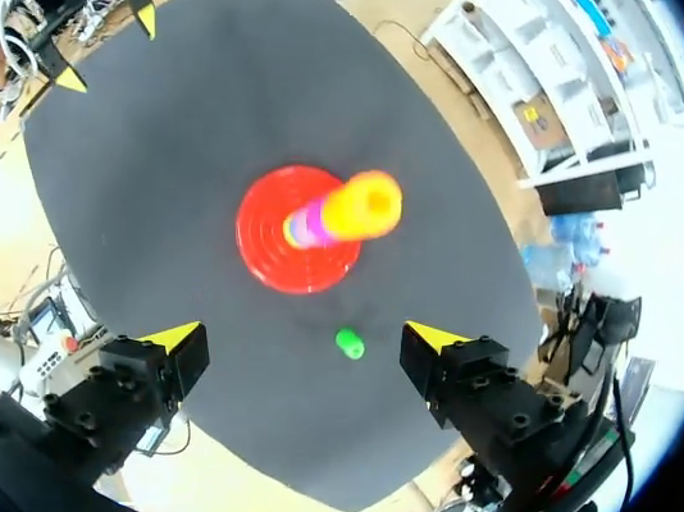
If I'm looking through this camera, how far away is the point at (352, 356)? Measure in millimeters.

Around 344 millimeters.

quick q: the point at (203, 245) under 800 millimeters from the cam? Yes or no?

yes

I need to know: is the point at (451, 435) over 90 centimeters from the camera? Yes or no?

no

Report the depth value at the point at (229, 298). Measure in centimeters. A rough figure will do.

Estimated at 35 centimeters.

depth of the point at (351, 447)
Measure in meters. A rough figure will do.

It's roughly 0.41 meters from the lens.

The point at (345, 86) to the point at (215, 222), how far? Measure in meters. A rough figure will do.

About 0.29 meters, straight-line.

